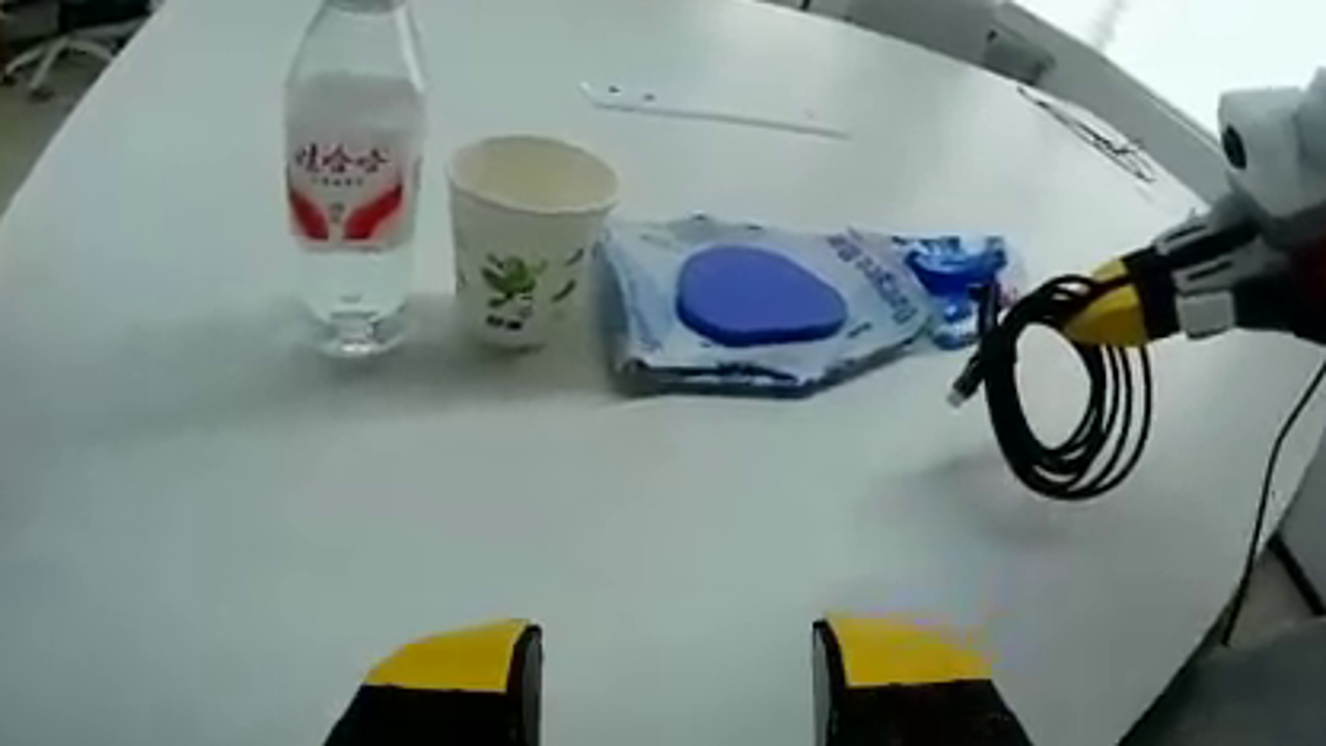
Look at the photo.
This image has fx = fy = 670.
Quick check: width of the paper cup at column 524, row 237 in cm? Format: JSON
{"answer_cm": 6.2}

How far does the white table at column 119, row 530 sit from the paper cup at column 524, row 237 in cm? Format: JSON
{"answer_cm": 19.9}

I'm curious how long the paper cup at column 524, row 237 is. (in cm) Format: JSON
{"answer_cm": 9.6}

